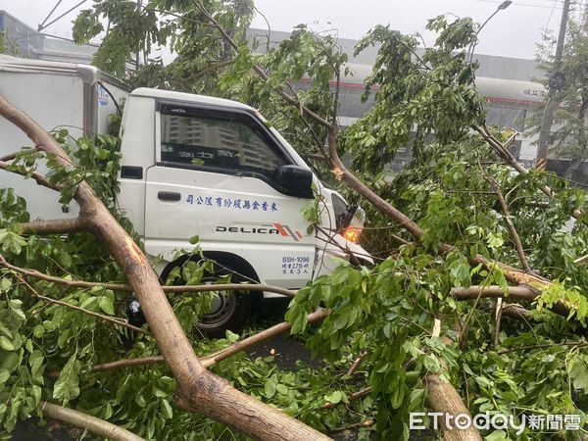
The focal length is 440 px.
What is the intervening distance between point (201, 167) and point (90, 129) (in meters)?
0.80

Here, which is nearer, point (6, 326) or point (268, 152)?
point (6, 326)

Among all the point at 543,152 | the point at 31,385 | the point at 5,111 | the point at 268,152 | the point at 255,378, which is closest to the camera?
the point at 31,385

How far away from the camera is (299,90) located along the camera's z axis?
4.82 metres

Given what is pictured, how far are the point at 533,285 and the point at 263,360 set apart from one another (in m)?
1.61

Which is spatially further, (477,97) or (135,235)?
(477,97)

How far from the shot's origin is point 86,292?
203 centimetres

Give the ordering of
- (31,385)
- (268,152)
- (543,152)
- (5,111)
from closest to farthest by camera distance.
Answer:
(31,385)
(5,111)
(268,152)
(543,152)

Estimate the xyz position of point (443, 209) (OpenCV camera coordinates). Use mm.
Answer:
(943, -71, 2797)

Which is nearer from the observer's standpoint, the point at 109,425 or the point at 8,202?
the point at 109,425

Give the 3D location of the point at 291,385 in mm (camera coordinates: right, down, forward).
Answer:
(-12, 837, 2248)

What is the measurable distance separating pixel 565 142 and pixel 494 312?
1444 cm

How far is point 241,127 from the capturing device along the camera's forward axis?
3.46 m

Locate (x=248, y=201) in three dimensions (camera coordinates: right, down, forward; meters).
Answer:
(-0.35, -0.15, 3.40)

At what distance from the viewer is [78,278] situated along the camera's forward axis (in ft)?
7.86

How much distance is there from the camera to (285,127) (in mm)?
4535

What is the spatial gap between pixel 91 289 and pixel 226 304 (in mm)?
1705

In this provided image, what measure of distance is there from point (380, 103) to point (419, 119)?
0.74 m

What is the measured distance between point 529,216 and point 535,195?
0.18m

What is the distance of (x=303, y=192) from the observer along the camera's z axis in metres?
3.45

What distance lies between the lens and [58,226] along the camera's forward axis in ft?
8.40

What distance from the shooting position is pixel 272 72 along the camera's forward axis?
12.6 feet

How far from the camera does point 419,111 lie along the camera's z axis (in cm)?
419
